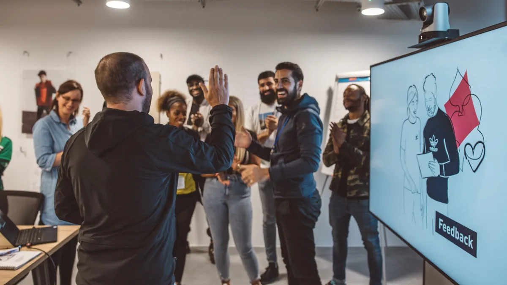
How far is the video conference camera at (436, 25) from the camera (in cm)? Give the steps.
Edge pixels: (446, 2), (408, 48)
Physical size ≈ 24.0 cm
Size in pixels = sqrt((446 - 408)^2 + (48 - 2)^2) = 60 px
Focal length ≈ 360 px
Distance = focal length * physical size / size in pixels = 360 * 24.0 / 60 = 144.0 cm
